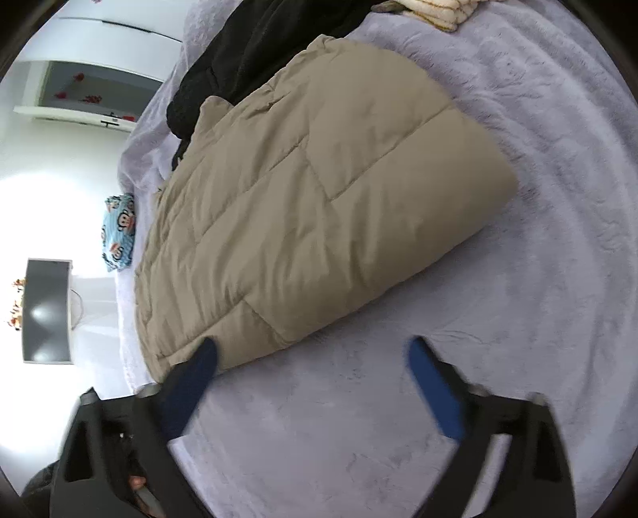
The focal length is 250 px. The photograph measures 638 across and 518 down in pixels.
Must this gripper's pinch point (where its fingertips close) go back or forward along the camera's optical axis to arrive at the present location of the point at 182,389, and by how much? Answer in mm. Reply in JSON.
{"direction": "back", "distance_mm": 54}

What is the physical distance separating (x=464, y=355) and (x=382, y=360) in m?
0.058

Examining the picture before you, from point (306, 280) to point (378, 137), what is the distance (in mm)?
99

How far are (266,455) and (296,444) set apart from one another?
7.2 cm

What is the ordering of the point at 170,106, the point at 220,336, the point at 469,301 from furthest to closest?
the point at 170,106
the point at 220,336
the point at 469,301

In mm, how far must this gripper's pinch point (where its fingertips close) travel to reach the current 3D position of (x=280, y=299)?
51

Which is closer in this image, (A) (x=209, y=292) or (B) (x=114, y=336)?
(A) (x=209, y=292)

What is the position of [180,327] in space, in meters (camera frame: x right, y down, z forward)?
(-0.168, 0.072, 0.273)

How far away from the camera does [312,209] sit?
0.154 meters

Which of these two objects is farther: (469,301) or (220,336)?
(220,336)

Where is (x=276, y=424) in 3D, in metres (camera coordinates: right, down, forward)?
(-0.038, 0.162, 0.220)

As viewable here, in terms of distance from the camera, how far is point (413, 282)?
154 mm

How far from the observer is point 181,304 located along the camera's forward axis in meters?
0.266

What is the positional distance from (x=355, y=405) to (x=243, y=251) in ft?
0.500

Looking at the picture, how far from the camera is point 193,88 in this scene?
11.75 inches

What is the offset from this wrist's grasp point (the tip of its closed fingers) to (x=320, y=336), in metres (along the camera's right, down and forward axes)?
(0.005, 0.018, 0.068)

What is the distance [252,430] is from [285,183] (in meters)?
0.276

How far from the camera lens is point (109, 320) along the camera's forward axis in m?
1.199

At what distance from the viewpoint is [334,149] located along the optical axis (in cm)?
14.1

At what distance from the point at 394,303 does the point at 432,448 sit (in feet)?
0.377

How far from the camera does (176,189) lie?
27.3cm

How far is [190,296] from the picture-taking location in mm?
251

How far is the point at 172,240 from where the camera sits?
28.0 cm

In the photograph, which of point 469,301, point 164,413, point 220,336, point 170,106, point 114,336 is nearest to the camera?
point 164,413

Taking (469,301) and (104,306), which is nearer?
(469,301)

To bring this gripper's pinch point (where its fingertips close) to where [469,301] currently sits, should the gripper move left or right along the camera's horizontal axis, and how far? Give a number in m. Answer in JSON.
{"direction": "right", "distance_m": 0.093}

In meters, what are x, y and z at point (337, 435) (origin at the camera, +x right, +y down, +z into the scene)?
(0.021, 0.140, 0.174)
